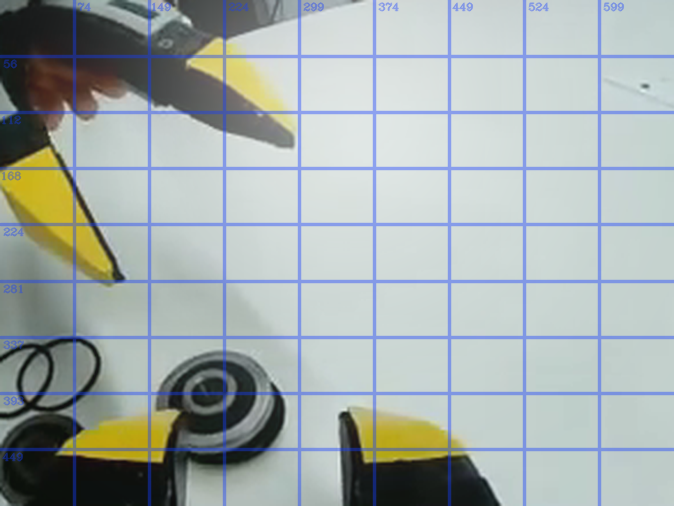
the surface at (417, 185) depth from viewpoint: 27.8 centimetres
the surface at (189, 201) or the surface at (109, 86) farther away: the surface at (189, 201)
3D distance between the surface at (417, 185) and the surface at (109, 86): 17.5 centimetres
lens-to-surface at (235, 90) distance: 15.1 centimetres
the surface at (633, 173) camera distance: 26.1 centimetres
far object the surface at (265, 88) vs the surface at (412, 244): the surface at (412, 244)
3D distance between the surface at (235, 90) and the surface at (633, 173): 24.7 centimetres
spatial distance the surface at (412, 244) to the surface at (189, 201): 14.0 centimetres
